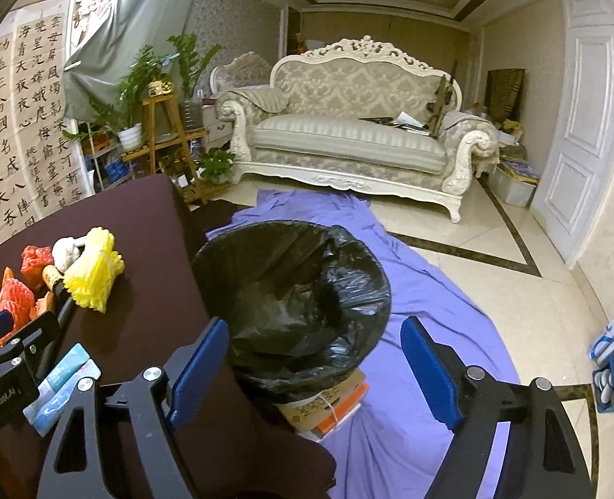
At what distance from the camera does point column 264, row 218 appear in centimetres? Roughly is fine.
145

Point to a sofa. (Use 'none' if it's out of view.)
column 349, row 136

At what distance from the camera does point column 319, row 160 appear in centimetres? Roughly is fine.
157

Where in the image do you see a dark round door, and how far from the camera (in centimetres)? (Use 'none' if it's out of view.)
none

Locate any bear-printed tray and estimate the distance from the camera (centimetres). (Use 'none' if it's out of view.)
none

